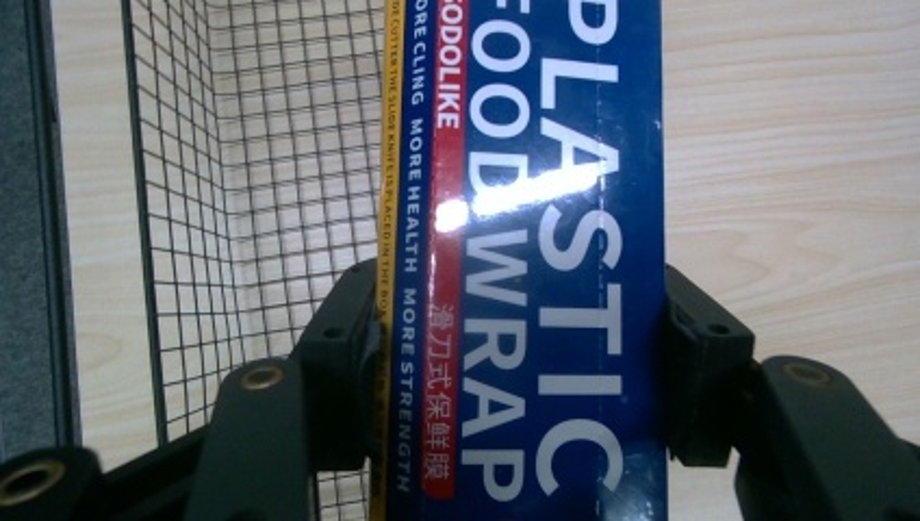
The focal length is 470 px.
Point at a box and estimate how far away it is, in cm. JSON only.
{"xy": [521, 261], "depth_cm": 8.1}
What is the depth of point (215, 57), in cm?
25.8
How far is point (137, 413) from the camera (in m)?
0.24
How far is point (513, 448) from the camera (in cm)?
7.7
